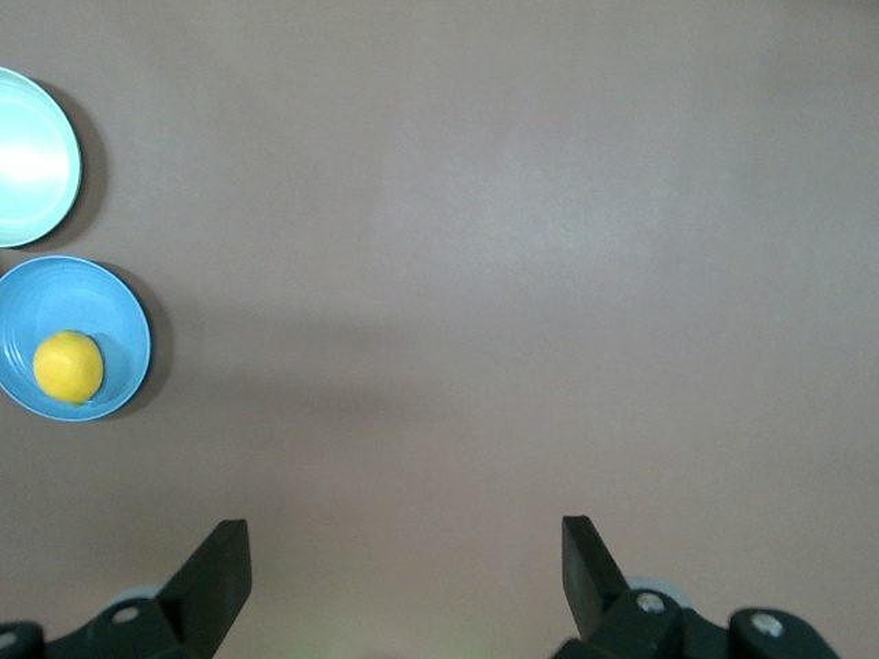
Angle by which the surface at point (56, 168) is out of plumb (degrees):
89
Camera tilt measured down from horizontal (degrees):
83
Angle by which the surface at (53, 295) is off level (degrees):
9
